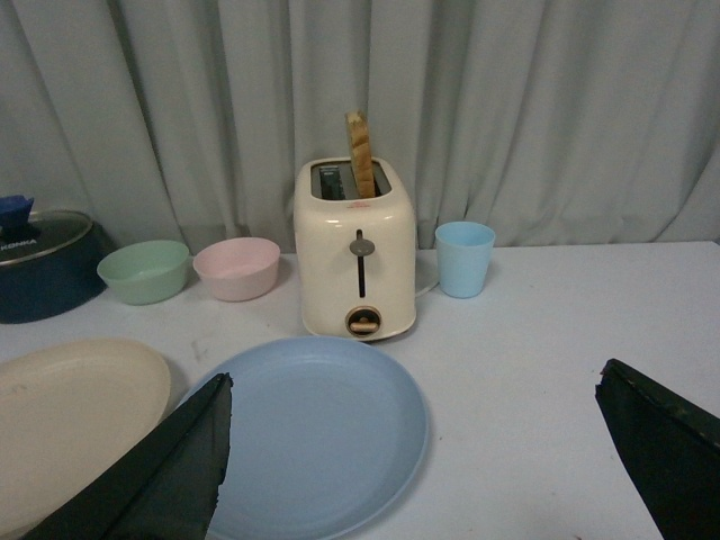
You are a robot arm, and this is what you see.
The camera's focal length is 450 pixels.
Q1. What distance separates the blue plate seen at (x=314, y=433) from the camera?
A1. 40.3 cm

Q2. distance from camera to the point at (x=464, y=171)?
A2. 62.5 cm

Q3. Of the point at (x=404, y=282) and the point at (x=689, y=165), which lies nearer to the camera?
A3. the point at (x=404, y=282)

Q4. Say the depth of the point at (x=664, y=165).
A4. 63.6 cm

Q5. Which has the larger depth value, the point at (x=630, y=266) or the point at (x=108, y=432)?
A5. the point at (x=630, y=266)

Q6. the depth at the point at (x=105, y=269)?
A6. 59.9 cm

